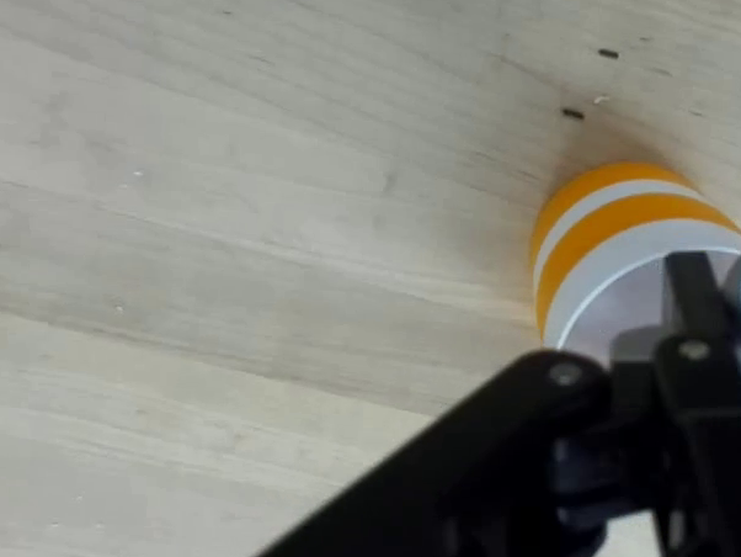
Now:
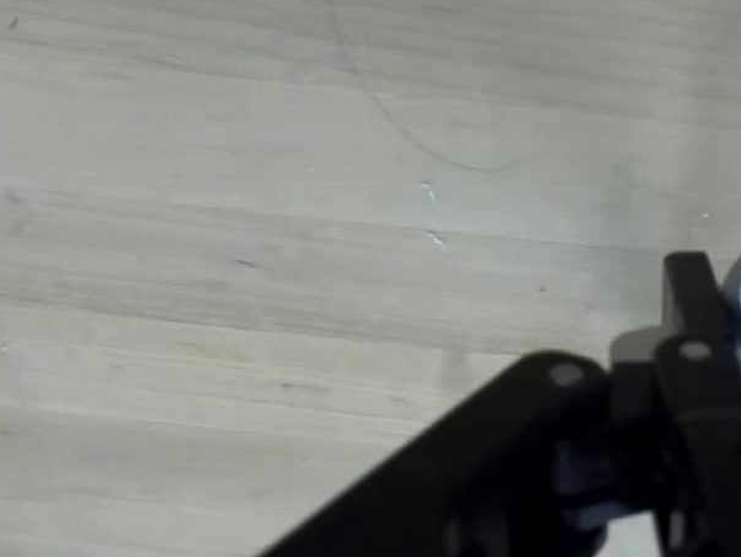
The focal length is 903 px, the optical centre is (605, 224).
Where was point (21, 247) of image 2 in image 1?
out of view
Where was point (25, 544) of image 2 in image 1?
out of view
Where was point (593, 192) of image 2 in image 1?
[18, 125]
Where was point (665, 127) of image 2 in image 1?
[105, 75]
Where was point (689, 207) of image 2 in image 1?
[122, 162]
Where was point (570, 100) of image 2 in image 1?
[5, 23]
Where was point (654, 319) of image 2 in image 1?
[70, 273]
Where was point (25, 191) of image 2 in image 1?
out of view
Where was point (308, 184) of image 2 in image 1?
out of view
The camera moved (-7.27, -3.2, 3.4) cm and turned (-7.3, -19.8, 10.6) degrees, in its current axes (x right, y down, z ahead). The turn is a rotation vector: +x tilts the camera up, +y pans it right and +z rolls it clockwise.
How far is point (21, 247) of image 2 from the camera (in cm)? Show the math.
In image 1: out of view, so can't triangulate
Depth: about 27.8 cm
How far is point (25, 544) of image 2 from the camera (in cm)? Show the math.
In image 1: out of view, so can't triangulate
Depth: about 33.6 cm
